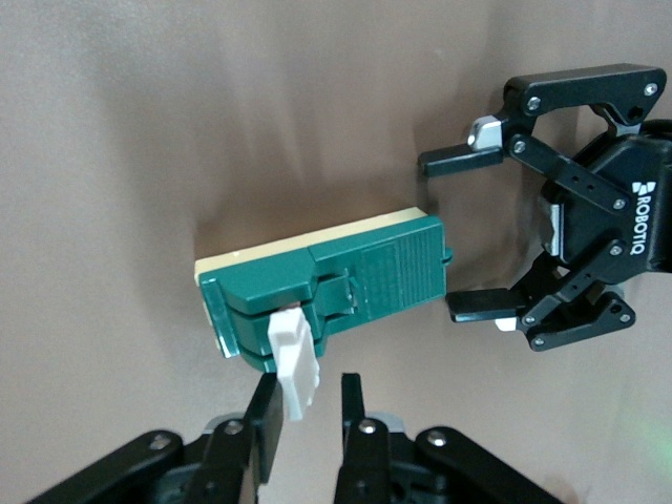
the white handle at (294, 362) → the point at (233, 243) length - 75 millimetres
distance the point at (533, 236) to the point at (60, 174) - 256 millimetres
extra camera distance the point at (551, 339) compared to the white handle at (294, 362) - 82 millimetres
